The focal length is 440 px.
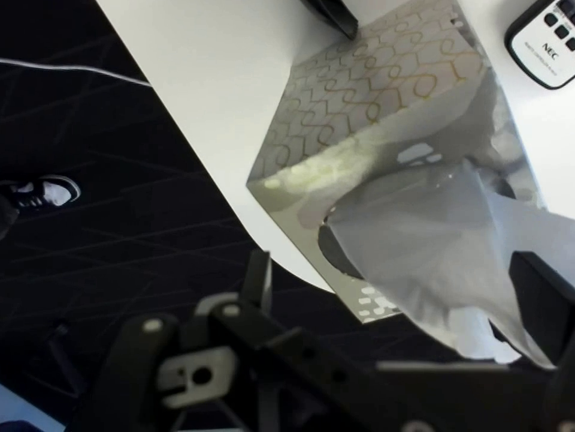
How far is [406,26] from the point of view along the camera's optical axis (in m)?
0.228

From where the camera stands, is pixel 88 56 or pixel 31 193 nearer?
pixel 88 56

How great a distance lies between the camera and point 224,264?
162.2 centimetres

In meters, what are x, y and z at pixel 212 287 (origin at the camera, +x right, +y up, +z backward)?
(-0.290, -0.276, -1.716)

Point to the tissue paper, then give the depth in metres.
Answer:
(433, 239), 0.167 metres

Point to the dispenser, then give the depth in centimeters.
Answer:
(368, 90), 19.4 centimeters

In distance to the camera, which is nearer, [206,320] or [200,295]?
[206,320]

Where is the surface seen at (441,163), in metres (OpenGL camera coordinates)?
(0.063, 0.021, -0.176)

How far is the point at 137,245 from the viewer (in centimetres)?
161.2

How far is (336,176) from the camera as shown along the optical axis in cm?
18.7

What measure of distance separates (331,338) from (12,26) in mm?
1501

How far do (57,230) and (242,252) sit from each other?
673 millimetres

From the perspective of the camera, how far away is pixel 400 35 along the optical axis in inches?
8.78

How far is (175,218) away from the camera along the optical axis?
149.7cm

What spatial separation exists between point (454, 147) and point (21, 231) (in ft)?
5.922

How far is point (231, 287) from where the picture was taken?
1702 mm

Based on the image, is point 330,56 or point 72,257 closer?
point 330,56

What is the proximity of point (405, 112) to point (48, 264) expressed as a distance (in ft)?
6.174

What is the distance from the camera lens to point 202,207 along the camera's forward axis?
144.8cm
